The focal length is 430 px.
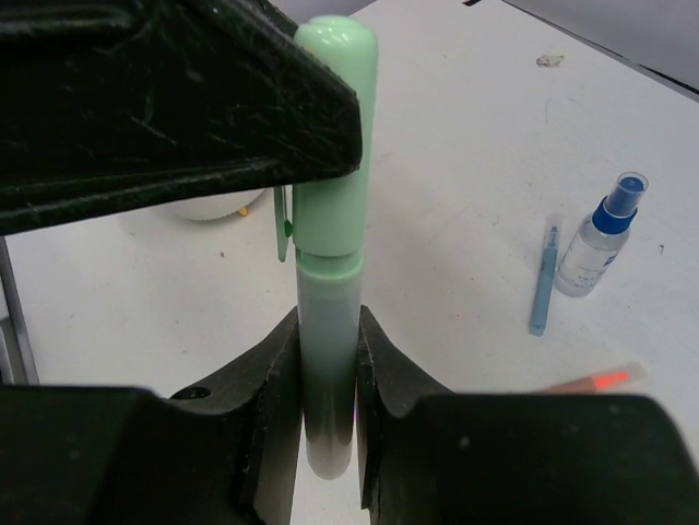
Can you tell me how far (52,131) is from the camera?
0.060 meters

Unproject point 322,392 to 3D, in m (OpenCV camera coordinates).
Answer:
(-0.007, 0.033, 0.114)

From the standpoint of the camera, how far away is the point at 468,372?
344 mm

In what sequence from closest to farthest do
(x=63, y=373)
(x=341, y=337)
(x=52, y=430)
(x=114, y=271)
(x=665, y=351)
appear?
(x=52, y=430) < (x=341, y=337) < (x=665, y=351) < (x=63, y=373) < (x=114, y=271)

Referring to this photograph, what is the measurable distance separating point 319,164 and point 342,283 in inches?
1.31

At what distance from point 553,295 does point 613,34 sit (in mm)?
370

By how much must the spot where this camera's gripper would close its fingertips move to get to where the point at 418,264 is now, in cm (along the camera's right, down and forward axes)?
(7.1, -2.1, 25.0)

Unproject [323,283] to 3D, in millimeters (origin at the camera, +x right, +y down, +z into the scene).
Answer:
(-6, 3, 93)

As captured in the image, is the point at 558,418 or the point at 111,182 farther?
the point at 111,182

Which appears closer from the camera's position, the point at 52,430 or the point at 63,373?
the point at 52,430

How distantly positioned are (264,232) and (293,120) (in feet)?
1.289

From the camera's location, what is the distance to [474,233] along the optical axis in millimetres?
406

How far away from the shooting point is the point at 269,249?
0.436 meters

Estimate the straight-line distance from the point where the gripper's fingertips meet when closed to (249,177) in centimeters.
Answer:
8.9

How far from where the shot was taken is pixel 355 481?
31.9 cm

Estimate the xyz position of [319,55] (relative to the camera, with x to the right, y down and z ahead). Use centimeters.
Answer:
(-0.5, -3.4, 6.8)

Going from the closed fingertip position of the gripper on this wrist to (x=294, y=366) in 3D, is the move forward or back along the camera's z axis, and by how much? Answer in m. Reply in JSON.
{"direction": "back", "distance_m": 0.056}

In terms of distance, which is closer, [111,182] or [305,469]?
[111,182]

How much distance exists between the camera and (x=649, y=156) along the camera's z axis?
417 mm

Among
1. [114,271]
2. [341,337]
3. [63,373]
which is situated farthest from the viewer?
[114,271]

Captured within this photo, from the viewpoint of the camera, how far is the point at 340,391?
0.378 feet

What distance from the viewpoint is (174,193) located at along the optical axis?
0.213ft

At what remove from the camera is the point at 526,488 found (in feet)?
0.099

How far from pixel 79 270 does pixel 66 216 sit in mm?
476

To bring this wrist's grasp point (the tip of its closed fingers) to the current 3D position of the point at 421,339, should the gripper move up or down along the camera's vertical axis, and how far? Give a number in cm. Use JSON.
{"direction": "down", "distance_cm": 4.3}

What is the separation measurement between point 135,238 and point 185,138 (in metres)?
0.462

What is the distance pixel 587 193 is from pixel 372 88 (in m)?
0.405
